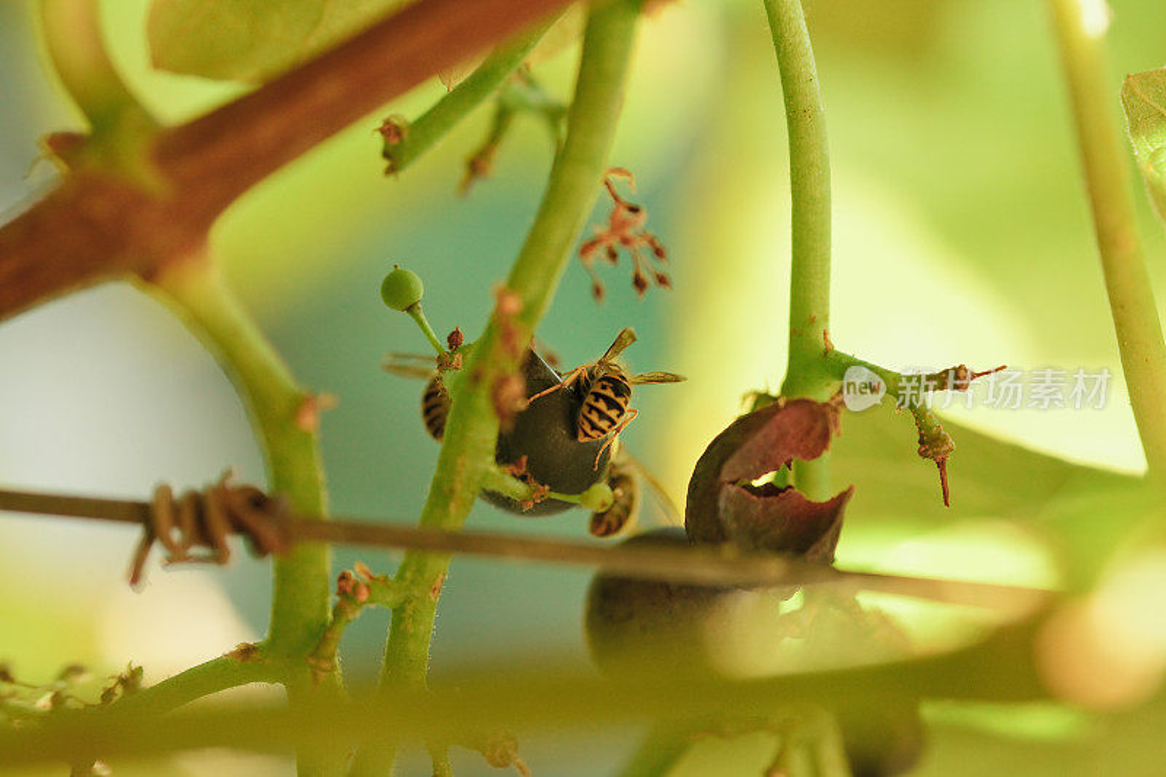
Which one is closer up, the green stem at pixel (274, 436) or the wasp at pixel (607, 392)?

Closer: the green stem

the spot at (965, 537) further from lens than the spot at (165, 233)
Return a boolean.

true

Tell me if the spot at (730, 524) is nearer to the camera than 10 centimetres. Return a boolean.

false

